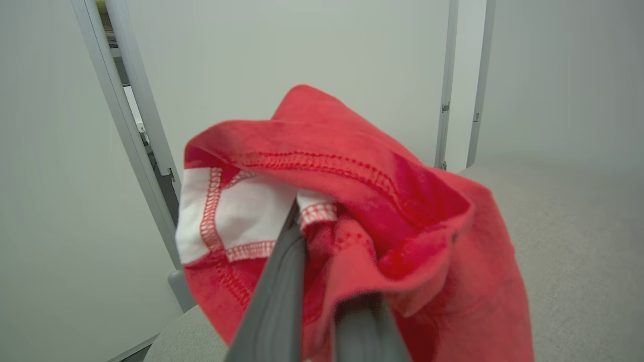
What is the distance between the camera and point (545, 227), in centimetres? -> Approximately 44.8 centimetres.
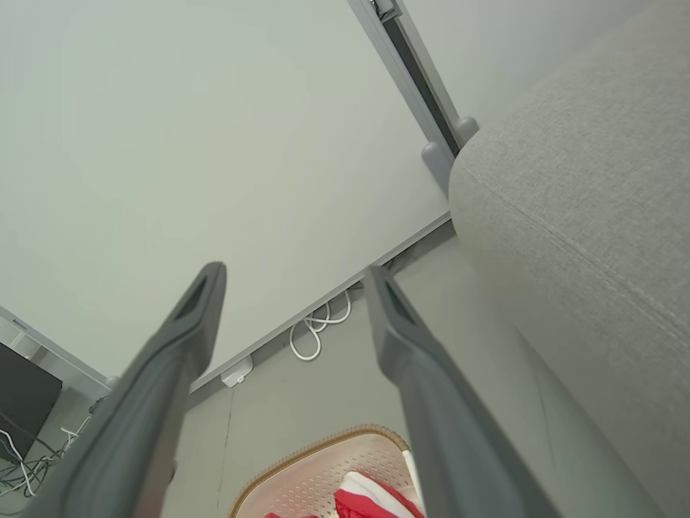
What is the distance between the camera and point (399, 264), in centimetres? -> Approximately 91.3 centimetres.
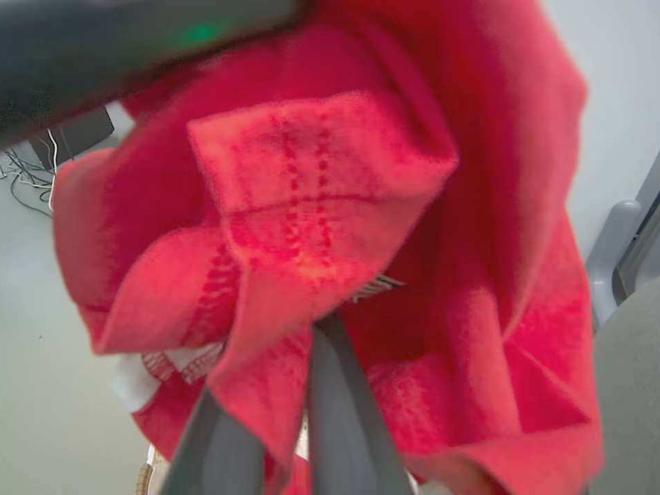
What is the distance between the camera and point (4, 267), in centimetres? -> Approximately 91.1 centimetres.
